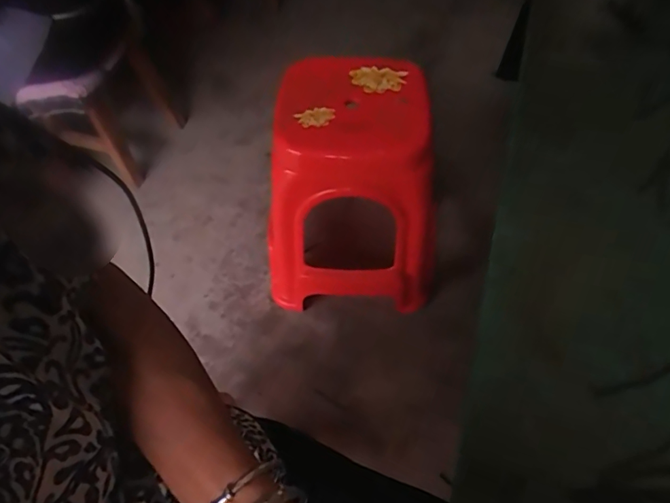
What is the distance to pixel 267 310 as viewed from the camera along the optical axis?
45.29 inches

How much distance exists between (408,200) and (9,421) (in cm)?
68.1

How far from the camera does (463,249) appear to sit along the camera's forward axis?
1.256 m

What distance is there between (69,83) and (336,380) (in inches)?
36.04

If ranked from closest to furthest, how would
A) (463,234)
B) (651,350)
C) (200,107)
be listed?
(651,350), (463,234), (200,107)

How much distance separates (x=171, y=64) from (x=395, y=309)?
1.058 meters

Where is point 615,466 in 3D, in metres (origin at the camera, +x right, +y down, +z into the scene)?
(0.238, 0.182, 0.406)

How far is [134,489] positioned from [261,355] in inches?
30.02

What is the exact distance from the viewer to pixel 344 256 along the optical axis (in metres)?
1.242

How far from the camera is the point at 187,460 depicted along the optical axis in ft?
0.949

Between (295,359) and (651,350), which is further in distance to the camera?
(295,359)

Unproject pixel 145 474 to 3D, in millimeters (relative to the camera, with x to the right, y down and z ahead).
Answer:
(-136, 161, 345)

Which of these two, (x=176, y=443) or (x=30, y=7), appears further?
(x=30, y=7)

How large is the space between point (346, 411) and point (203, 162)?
88.7 centimetres

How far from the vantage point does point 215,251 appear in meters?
1.273

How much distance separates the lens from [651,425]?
1.408ft

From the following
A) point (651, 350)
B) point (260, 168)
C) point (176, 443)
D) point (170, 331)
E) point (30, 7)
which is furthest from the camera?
point (260, 168)

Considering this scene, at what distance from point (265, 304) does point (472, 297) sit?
0.486m

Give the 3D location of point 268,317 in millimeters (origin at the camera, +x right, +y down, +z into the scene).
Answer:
(-157, 156, 1139)

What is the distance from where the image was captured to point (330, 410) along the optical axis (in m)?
1.014

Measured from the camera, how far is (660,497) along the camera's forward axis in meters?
0.394

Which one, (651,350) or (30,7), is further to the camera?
(30,7)

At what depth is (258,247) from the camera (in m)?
1.238
